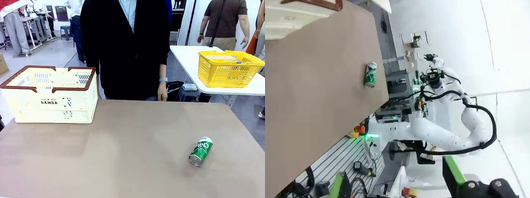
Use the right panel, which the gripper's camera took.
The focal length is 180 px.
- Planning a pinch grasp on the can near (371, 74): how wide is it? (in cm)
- approx. 5.6 centimeters
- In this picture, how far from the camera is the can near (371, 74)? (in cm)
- approx. 80.1 centimeters
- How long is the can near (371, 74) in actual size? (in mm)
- approx. 120 millimeters
